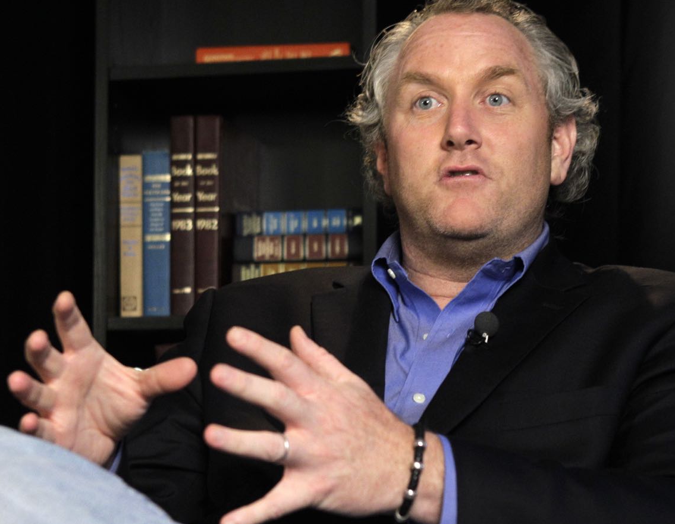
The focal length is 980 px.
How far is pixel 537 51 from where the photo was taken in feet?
6.31

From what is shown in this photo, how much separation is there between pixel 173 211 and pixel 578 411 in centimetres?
111

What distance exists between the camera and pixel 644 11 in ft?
7.00

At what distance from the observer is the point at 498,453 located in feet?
3.76

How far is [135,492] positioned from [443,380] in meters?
0.61

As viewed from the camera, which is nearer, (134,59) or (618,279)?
(618,279)

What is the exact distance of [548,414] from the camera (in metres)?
1.41

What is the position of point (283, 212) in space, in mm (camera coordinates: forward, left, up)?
(2263, 124, 115)

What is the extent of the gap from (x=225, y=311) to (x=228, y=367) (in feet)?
2.63

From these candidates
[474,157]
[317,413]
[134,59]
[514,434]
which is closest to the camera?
[317,413]

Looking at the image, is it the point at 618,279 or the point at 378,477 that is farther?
the point at 618,279

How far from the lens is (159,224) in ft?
7.28

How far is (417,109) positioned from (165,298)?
75 cm

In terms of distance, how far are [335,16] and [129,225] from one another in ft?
2.40

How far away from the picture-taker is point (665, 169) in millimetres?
2039

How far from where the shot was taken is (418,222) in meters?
1.75

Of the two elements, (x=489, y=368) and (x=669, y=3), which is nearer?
(x=489, y=368)

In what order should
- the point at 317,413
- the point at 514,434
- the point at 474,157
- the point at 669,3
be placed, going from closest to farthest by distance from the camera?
the point at 317,413 → the point at 514,434 → the point at 474,157 → the point at 669,3

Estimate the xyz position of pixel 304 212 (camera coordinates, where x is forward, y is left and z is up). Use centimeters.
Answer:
(221, 7, 11)

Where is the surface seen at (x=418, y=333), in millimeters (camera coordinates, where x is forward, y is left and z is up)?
(1646, -135, -119)

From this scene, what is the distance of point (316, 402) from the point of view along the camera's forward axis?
99 cm

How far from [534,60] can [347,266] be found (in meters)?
0.54

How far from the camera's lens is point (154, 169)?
2.23 meters
